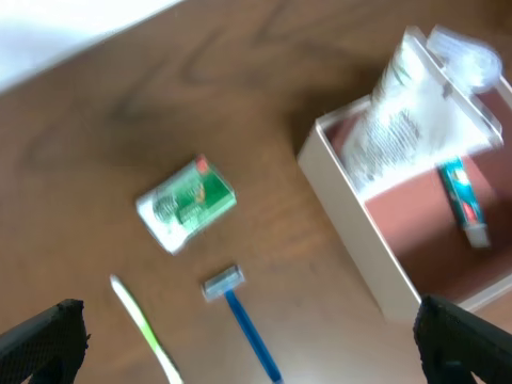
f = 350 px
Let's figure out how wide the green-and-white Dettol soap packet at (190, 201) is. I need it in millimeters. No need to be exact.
62 millimetres.

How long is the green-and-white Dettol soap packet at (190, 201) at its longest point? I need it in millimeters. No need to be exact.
90 millimetres.

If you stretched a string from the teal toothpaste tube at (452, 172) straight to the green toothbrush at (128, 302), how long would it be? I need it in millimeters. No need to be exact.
372 millimetres.

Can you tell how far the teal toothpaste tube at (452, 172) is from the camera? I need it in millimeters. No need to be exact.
381 millimetres.

